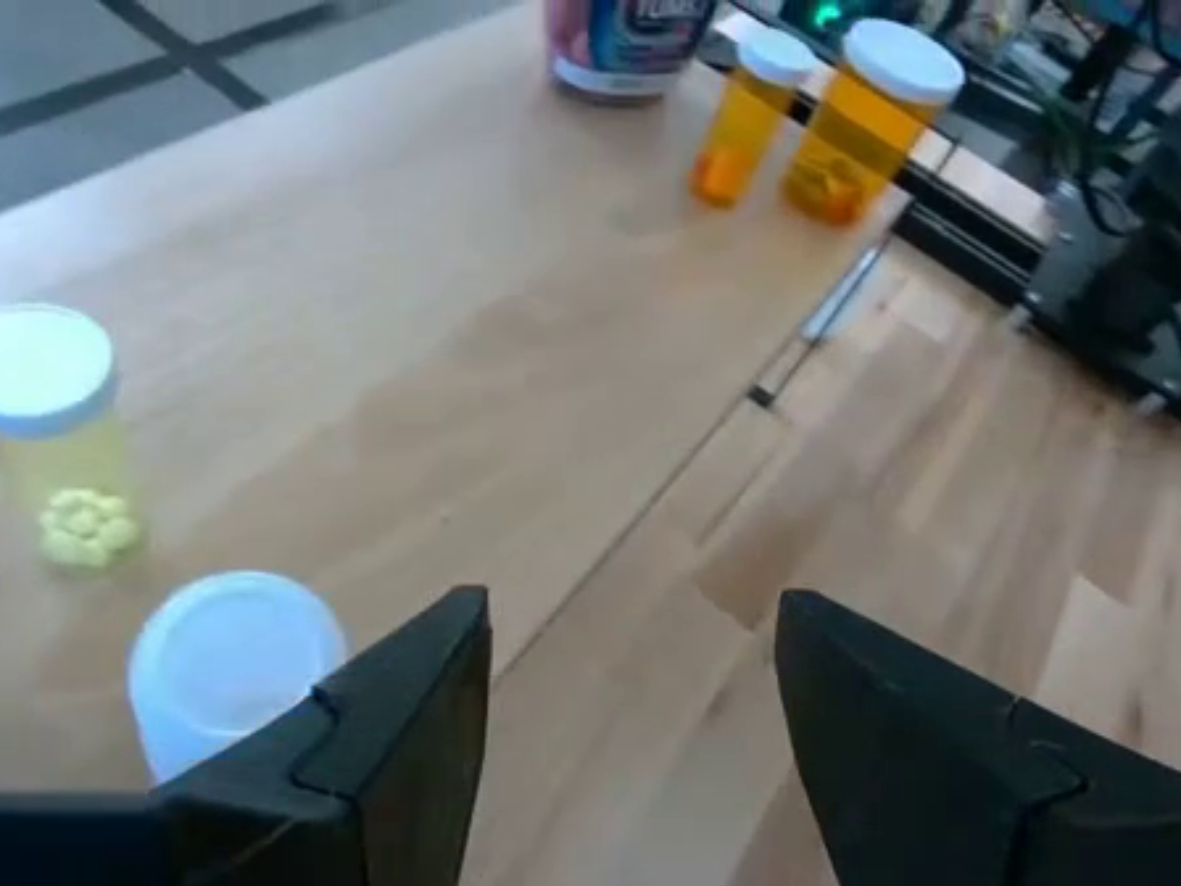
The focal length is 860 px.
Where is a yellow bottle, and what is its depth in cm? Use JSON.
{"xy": [897, 80], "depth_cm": 30.2}
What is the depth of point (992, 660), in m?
0.434
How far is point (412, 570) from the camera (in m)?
0.213
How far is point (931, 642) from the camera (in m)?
0.430
